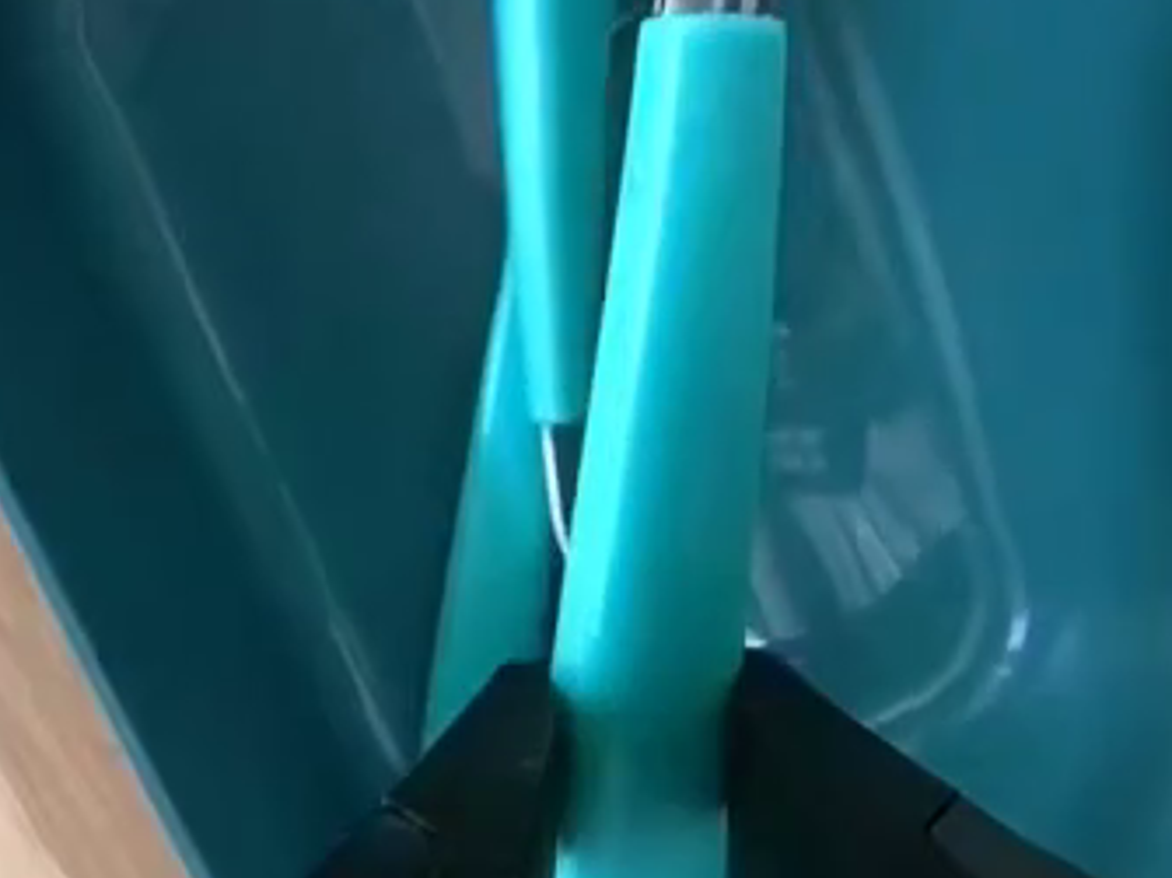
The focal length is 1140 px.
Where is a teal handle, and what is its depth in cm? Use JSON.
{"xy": [648, 631], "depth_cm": 9.3}
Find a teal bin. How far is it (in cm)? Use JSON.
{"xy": [145, 78], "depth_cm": 17.4}
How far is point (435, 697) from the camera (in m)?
0.170
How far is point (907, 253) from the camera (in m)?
0.172
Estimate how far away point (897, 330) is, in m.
0.175
